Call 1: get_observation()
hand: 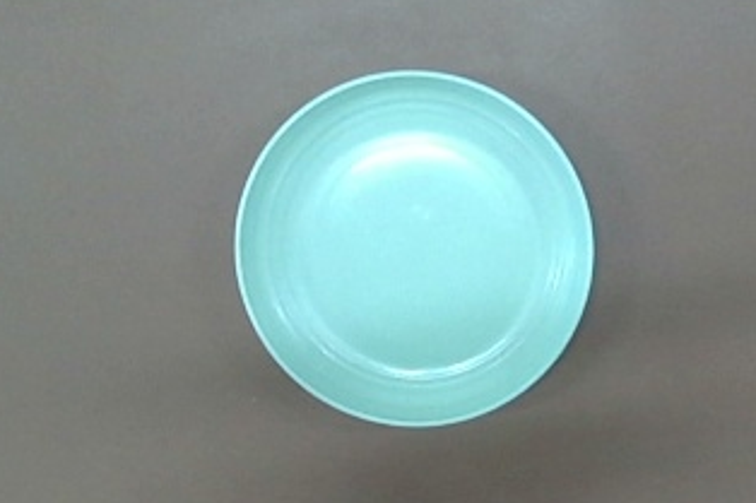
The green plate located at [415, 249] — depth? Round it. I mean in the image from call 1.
53 centimeters.
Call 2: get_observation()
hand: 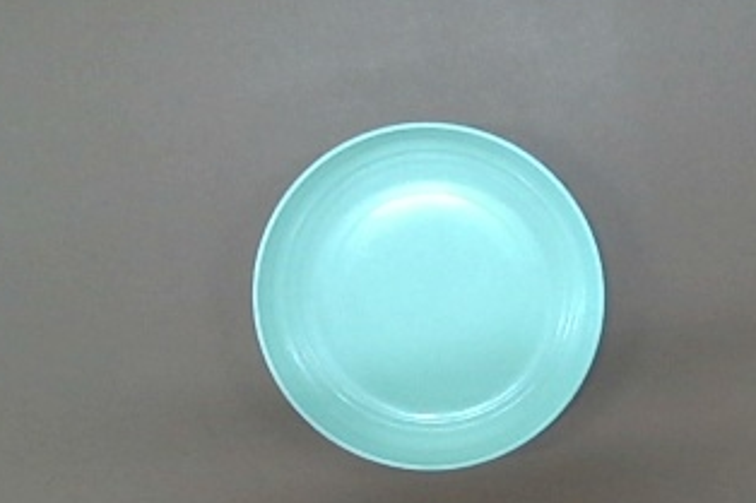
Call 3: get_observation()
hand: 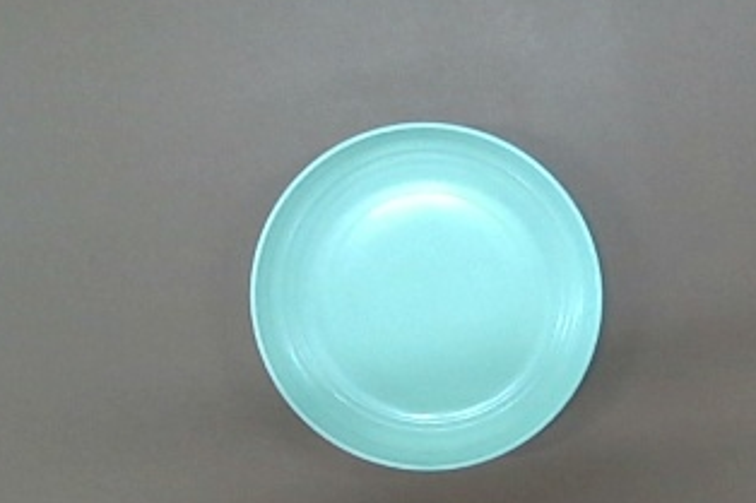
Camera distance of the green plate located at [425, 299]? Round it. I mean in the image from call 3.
54 centimeters.
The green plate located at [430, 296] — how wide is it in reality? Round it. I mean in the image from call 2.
20 centimeters.
